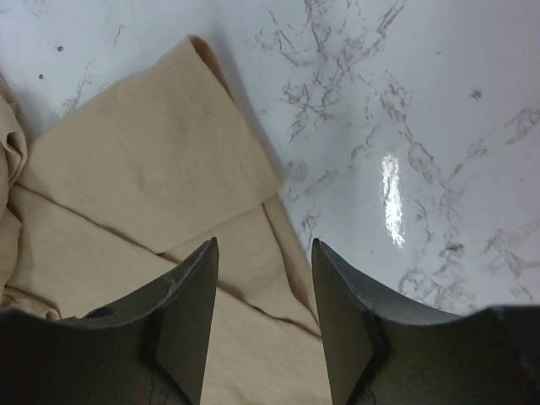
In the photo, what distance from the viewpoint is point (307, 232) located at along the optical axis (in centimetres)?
19.5

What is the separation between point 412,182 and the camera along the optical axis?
176mm

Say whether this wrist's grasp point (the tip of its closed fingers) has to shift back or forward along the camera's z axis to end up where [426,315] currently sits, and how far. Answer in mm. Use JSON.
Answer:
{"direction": "back", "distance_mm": 80}

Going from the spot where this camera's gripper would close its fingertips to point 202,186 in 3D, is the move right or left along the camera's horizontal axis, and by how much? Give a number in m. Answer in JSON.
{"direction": "left", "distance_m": 0.038}

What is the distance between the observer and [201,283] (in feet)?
0.365

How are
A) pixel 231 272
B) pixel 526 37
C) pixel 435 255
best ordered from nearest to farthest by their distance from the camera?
pixel 526 37, pixel 435 255, pixel 231 272

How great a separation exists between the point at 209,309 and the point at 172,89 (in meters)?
0.127

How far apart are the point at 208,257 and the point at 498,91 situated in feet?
0.517

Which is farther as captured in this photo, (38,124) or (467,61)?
(38,124)

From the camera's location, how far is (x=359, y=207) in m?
0.185

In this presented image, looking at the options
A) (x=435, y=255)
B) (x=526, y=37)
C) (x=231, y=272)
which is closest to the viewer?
(x=526, y=37)

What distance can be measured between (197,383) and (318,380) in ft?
0.457

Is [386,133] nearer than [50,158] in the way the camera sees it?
Yes

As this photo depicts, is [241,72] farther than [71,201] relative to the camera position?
No

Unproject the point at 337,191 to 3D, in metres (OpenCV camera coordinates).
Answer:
(0.039, -0.006, 0.186)

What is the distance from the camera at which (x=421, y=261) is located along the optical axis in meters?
0.186

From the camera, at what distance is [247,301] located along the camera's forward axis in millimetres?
213

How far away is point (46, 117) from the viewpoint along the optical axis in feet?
0.691

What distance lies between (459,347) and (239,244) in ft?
0.555

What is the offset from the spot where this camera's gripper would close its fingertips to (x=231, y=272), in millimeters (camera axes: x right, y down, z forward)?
(-22, 23, 62)

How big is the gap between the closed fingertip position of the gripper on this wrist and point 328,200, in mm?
57

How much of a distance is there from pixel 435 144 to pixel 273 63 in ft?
0.312

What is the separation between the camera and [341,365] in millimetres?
93

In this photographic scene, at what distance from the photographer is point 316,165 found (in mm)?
184

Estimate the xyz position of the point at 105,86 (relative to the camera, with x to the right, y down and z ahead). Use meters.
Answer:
(-0.099, -0.071, 0.198)

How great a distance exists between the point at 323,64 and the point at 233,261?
0.126 m

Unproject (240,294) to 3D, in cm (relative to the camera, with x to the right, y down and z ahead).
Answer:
(-1.8, 5.9, 21.3)
